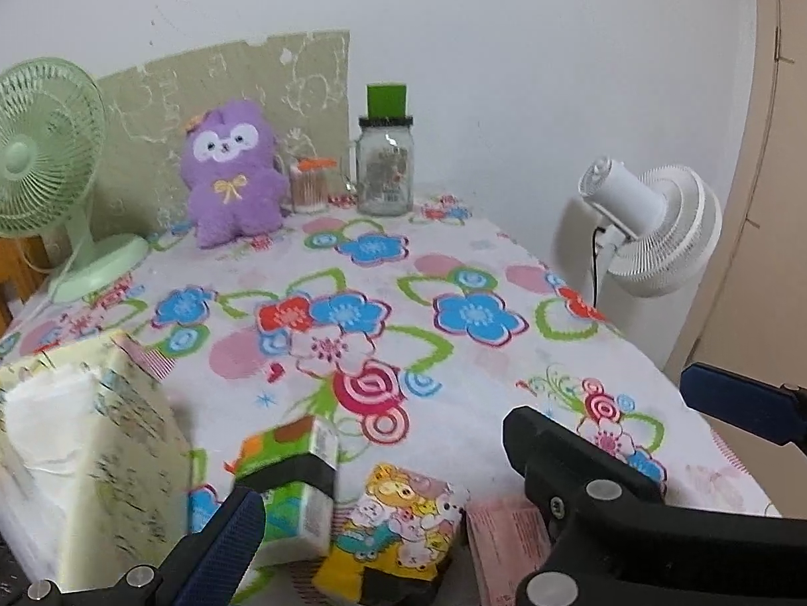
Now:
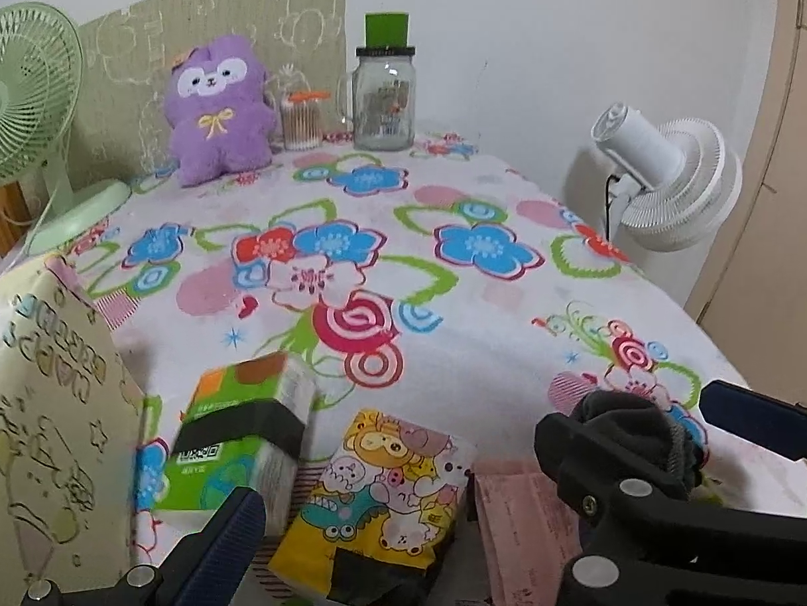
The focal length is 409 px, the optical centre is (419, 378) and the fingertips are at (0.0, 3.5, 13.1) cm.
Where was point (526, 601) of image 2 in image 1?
[507, 604]
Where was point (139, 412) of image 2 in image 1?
[188, 462]
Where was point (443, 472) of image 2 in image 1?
[443, 510]
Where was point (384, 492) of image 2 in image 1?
[398, 525]
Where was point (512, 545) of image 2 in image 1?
[496, 563]
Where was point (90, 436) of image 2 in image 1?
[160, 484]
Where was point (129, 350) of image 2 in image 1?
[171, 407]
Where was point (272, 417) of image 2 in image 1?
[310, 467]
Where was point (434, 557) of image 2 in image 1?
[436, 572]
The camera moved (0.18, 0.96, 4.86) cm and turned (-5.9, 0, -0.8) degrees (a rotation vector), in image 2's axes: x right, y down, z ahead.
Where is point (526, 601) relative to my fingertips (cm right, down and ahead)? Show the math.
In image 1: (507, 604)
Lens distortion: too large to triangulate
Depth ≈ 11.6 cm
Right of the camera ≈ 3.5 cm
Down from the camera ≈ 7.3 cm
Offset = (right, down, depth) - fingertips = (3.5, 7.3, 11.6) - (0.0, 3.5, 13.1) = (3.5, 3.8, -1.5) cm
Would the fingertips close on that exact spot? no
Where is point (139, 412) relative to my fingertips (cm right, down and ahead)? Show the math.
In image 1: (188, 462)
Lens distortion: too large to triangulate
Depth ≈ 17.3 cm
Right of the camera ≈ -14.3 cm
Down from the camera ≈ 1.7 cm
Offset = (right, down, depth) - fingertips = (-14.3, 1.7, 17.3) - (0.0, 3.5, 13.1) = (-14.3, -1.8, 4.2) cm
Would the fingertips close on that exact spot? no
